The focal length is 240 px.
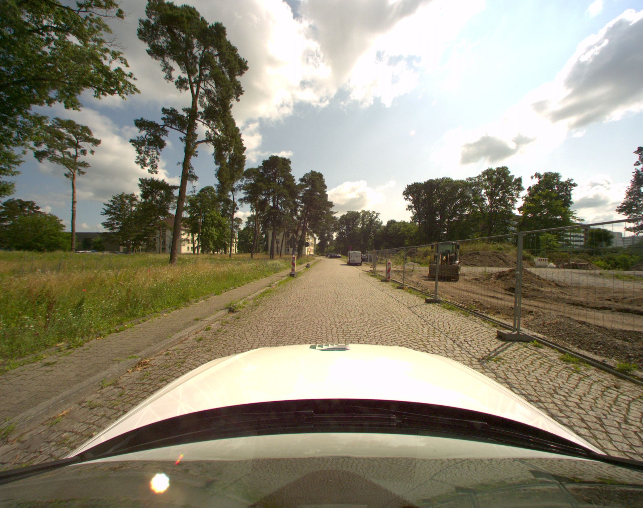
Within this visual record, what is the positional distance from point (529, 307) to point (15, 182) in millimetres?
33473

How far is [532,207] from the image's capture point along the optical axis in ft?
192

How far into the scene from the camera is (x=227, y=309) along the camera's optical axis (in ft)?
21.8

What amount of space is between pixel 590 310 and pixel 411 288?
5778mm

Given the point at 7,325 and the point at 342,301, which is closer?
the point at 7,325

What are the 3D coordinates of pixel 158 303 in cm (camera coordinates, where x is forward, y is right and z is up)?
(625, -435, -131)

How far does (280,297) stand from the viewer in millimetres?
8450

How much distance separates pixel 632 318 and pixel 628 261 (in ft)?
131

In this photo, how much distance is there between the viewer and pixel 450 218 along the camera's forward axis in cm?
7760

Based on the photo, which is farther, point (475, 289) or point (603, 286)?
point (603, 286)

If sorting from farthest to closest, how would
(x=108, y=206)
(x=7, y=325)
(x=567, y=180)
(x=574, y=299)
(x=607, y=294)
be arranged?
(x=108, y=206) → (x=567, y=180) → (x=607, y=294) → (x=574, y=299) → (x=7, y=325)

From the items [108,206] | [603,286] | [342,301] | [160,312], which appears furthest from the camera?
[108,206]

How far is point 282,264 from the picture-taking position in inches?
864

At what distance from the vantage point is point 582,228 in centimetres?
4776

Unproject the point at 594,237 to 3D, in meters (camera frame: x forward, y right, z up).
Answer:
(53.67, 59.94, 3.37)

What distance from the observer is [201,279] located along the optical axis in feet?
29.4

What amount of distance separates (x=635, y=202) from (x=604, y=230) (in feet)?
33.4

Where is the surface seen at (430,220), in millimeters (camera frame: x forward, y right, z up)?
(79186, 34513, 10392)

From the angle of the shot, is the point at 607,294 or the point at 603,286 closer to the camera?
the point at 607,294

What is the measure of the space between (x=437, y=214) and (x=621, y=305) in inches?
2900

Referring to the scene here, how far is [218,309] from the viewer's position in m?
6.53

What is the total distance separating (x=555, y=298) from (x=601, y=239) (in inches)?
2558

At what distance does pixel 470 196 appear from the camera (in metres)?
68.9
